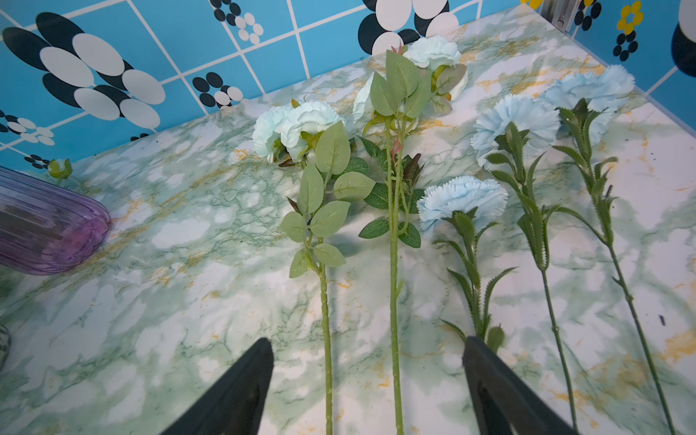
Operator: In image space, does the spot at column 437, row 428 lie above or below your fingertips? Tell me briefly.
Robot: The spot at column 437, row 428 appears below the fingertips in the picture.
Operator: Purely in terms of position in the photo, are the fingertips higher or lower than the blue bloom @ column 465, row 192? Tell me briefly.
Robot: The fingertips are lower in the photo.
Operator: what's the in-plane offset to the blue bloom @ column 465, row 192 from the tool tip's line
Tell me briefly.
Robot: About 7.9 centimeters right and 1.7 centimeters up.
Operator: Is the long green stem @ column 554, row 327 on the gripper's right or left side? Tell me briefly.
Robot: Looks like right.
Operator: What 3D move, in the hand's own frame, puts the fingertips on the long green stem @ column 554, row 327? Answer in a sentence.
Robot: It's 13.9 centimeters right, 6.0 centimeters down and 6.2 centimeters forward.
